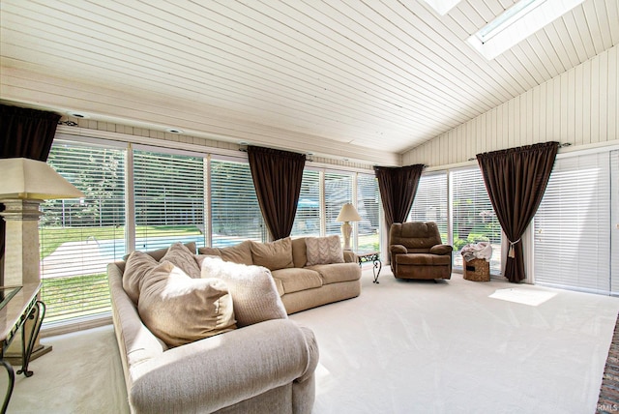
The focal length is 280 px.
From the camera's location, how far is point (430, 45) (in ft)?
10.8

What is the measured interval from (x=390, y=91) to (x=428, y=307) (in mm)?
3004

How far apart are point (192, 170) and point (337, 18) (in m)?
2.65

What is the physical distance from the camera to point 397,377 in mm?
2076

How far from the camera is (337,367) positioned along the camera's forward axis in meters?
2.23

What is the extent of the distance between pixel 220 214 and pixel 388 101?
3061 millimetres

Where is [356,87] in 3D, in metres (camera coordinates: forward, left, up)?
(3.75, -0.63, 1.61)

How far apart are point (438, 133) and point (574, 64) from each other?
84.3 inches

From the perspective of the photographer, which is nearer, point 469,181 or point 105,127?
point 105,127

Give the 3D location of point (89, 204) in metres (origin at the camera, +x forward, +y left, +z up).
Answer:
(3.21, 2.54, 0.03)

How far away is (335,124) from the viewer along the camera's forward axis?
15.0 ft

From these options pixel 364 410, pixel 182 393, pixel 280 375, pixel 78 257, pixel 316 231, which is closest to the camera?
pixel 182 393

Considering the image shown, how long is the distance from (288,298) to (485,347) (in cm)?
205

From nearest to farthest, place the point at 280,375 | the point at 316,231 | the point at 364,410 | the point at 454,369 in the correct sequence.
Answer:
the point at 280,375, the point at 364,410, the point at 454,369, the point at 316,231

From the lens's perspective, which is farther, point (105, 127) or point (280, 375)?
point (105, 127)

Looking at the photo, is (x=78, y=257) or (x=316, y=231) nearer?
(x=78, y=257)

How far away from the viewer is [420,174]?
607cm

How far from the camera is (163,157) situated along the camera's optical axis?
3.73 metres

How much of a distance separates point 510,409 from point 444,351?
2.34 feet

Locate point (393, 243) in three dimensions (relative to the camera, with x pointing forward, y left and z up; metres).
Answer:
(5.32, -1.60, -0.69)

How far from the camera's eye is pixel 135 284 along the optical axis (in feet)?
6.07

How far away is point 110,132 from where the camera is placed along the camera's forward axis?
332cm

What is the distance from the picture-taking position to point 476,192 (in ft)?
17.5
